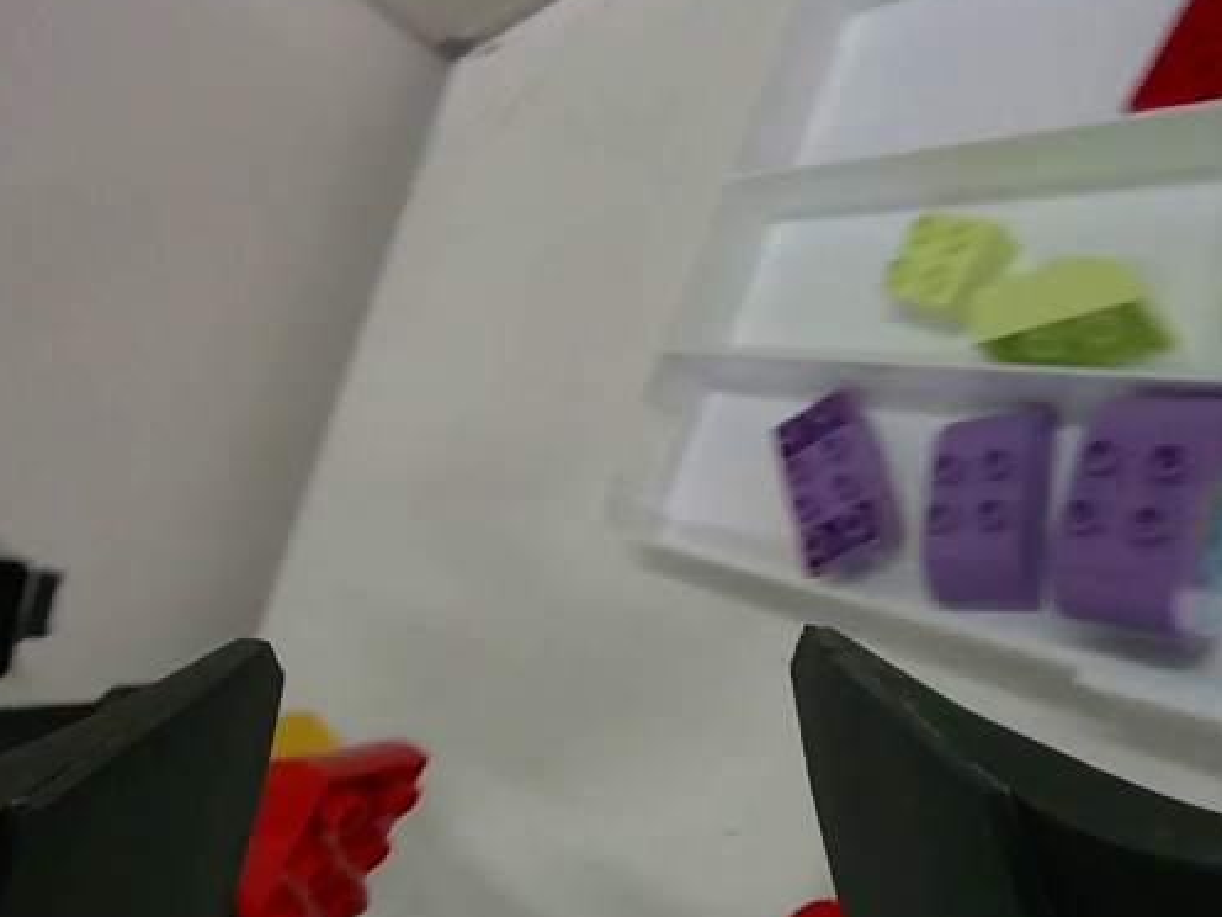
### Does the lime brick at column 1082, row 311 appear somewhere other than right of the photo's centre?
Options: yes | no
no

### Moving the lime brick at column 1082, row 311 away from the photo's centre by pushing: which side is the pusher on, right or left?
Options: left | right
left

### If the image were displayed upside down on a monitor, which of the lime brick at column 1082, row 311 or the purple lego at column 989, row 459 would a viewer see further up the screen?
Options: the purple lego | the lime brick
the purple lego

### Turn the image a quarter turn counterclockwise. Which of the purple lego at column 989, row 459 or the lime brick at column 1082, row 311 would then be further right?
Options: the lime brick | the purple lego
the purple lego

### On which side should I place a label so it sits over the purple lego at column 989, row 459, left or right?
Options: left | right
right

